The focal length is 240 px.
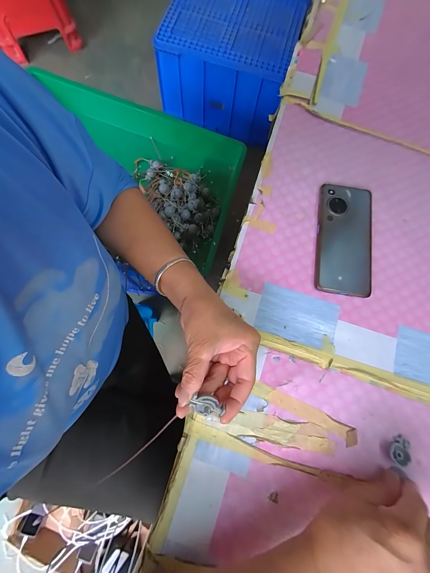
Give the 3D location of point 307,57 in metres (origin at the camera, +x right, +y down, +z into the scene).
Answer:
(0.168, -0.414, 0.437)

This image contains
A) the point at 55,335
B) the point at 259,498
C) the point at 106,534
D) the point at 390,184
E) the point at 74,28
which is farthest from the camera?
the point at 74,28

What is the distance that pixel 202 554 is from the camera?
0.27 metres

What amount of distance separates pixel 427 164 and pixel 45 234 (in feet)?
1.77

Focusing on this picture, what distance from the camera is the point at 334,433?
11.63 inches

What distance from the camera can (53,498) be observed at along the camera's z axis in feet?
1.19

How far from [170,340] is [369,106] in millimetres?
927

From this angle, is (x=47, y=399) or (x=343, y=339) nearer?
(x=47, y=399)

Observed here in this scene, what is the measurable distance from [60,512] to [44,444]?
89.0cm

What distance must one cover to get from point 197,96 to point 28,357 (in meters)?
1.29

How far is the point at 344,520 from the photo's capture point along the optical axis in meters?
0.23

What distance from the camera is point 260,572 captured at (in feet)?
0.72

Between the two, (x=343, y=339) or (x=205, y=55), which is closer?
(x=343, y=339)

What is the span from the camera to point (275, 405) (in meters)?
0.30

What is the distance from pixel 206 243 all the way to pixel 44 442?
0.48m

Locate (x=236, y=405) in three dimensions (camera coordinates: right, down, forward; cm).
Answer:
(2.1, 12.0, 24.4)

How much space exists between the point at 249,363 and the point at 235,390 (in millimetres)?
31

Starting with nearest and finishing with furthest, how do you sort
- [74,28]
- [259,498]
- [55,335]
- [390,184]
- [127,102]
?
[55,335], [259,498], [390,184], [127,102], [74,28]

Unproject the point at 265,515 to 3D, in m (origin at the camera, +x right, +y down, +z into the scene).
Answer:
(0.058, 0.263, 0.278)

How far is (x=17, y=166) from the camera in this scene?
0.17 metres

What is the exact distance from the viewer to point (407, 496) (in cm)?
24.3

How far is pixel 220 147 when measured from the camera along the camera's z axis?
0.63 metres

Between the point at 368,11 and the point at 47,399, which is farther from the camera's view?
the point at 368,11
